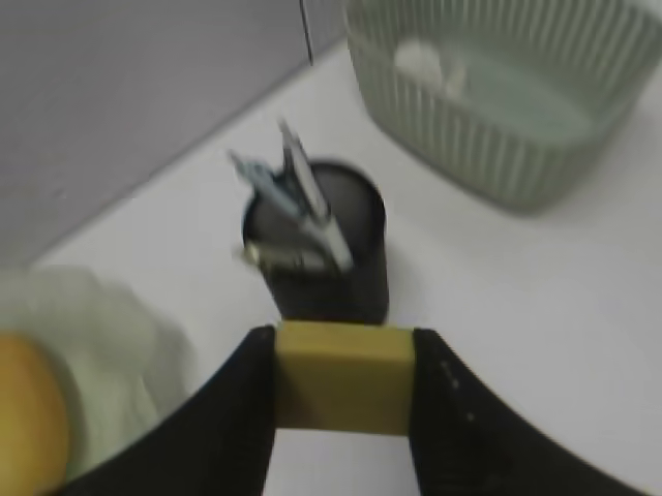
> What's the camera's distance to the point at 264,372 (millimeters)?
The point at 264,372 sits about 99 millimeters away.
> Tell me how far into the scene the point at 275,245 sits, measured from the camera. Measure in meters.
0.270 meters, roughly.
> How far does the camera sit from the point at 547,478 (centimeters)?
About 6.4 centimeters.
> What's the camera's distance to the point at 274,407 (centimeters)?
I'd estimate 10.8 centimeters.
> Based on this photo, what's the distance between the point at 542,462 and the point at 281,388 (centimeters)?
Around 5.4 centimeters, point to point.
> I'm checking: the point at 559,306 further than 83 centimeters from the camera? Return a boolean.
False
